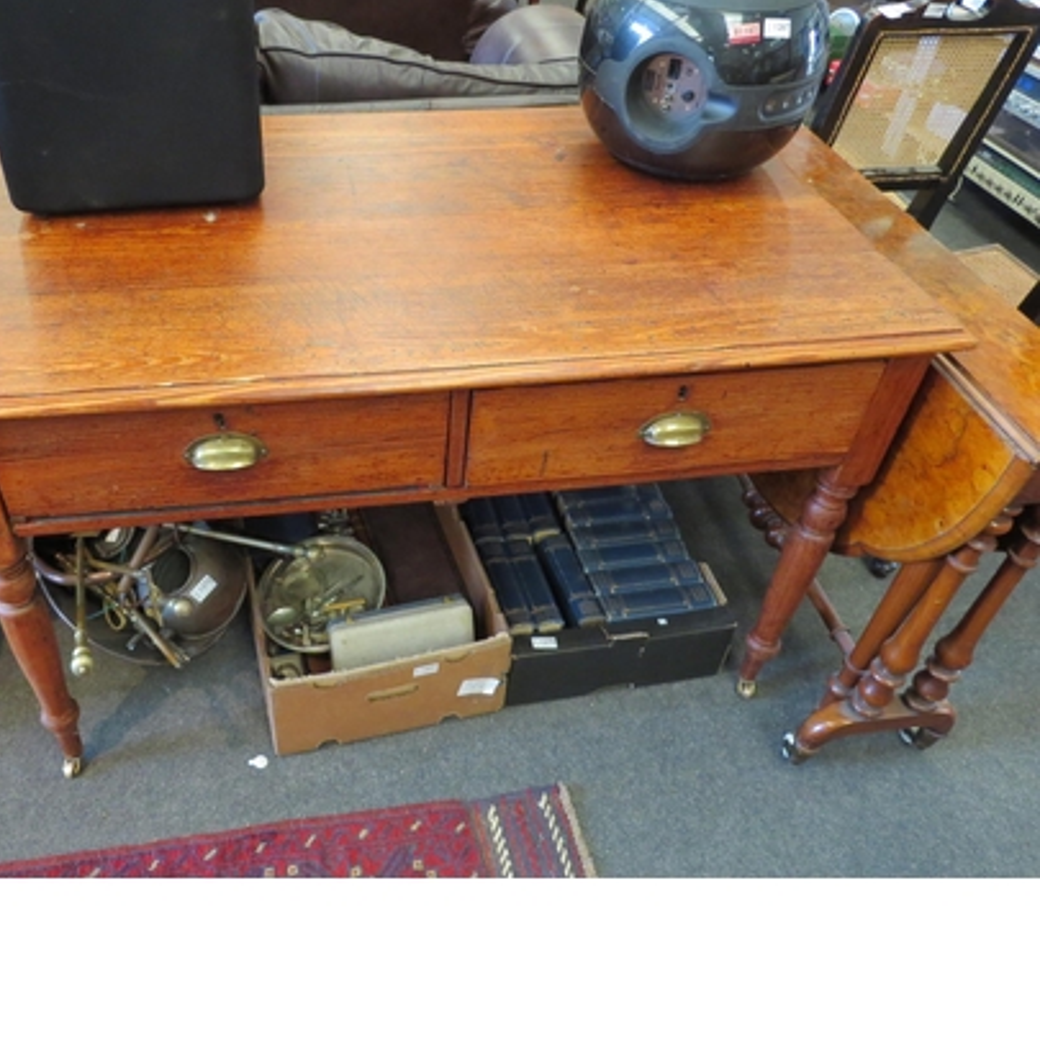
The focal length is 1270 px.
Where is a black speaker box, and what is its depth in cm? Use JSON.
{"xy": [114, 57], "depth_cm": 129.0}
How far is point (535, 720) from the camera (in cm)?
173.1
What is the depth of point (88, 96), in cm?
130.7
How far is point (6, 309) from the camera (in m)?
1.273
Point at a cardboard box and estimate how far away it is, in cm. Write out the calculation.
Location: (407, 676)
Edge pixels: (278, 753), (484, 573)
Size in the image = sqrt((484 - 278)^2 + (753 - 573)^2) = 274 px
Real size ≈ 35.4 cm
Distance from the camera = focal length * real size / size in the image = 1270 * 35.4 / 274 = 164.1 cm
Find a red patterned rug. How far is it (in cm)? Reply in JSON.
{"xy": [358, 843], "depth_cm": 158.3}
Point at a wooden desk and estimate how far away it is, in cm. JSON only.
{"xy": [399, 347], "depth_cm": 125.5}
